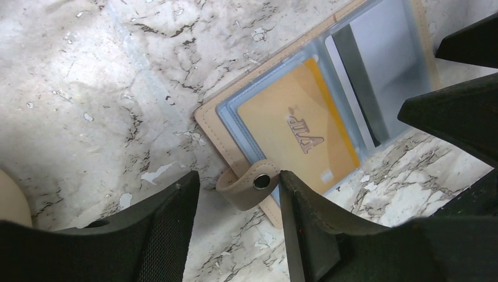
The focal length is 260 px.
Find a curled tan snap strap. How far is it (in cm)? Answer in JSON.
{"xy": [246, 190], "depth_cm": 14.3}
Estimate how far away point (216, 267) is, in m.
0.178
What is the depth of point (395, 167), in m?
0.206
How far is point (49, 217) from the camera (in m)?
0.134
